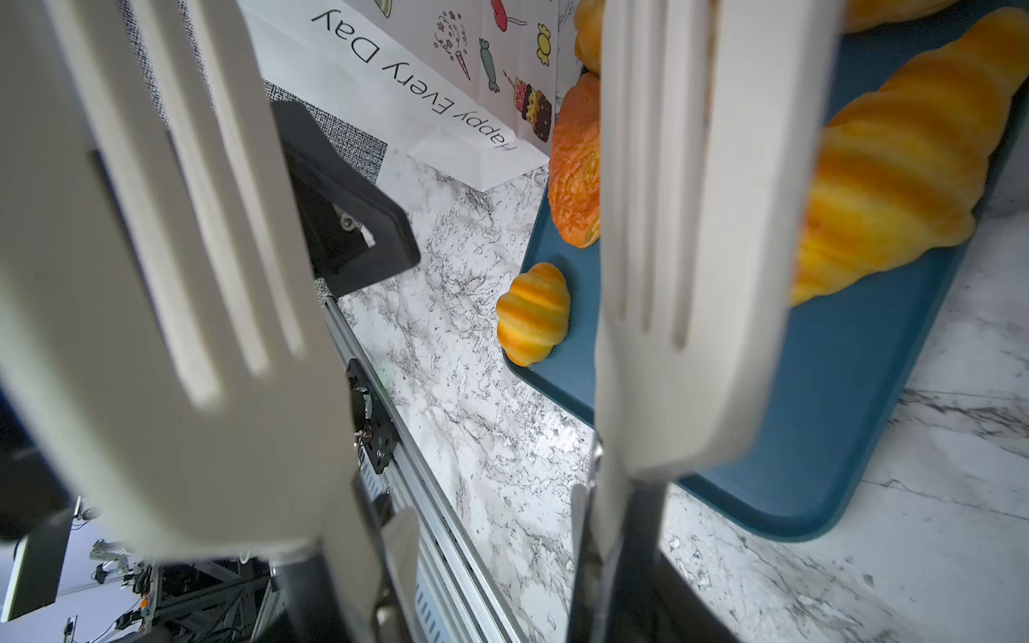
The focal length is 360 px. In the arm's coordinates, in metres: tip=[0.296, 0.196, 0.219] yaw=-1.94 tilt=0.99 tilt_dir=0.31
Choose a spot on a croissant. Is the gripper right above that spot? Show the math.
Croissant: pixel (534, 306)
Spot straight below the gripper: (709, 447)
Offset right in the picture ~ -0.115 m
Offset up in the picture ~ 0.103 m
Picture right, in the arm's axes = (cos(yaw), sin(yaw)) = (cos(-1.94), sin(-1.94)) = (-0.361, -0.933)
Picture up, in the arm's axes = (-sin(yaw), cos(yaw)) = (0.933, -0.361)
Move = offset right * picture right + offset up * picture up = -0.115 * (-0.361, -0.933) + 0.103 * (0.933, -0.361) = (0.138, 0.070) m
Target = tip + move = (0.296, 0.196) + (0.138, 0.070) = (0.434, 0.266) m
Length of the move = sqrt(0.138**2 + 0.070**2) = 0.155 m
Lined up (within 0.02 m)? 0.155 >= 0.02, so no
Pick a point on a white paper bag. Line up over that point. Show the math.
White paper bag: pixel (437, 74)
Spot straight below the gripper: (709, 447)
Offset right in the picture ~ -0.115 m
Offset up in the picture ~ 0.252 m
Picture right, in the arm's axes = (cos(yaw), sin(yaw)) = (cos(-1.94), sin(-1.94)) = (-0.361, -0.933)
Picture up, in the arm's axes = (-sin(yaw), cos(yaw)) = (0.933, -0.361)
Move = offset right * picture right + offset up * picture up = -0.115 * (-0.361, -0.933) + 0.252 * (0.933, -0.361) = (0.277, 0.016) m
Target = tip + move = (0.296, 0.196) + (0.277, 0.016) = (0.573, 0.212) m
Length of the move = sqrt(0.277**2 + 0.016**2) = 0.277 m
Lined up already (within 0.02 m)? 0.277 >= 0.02, so no
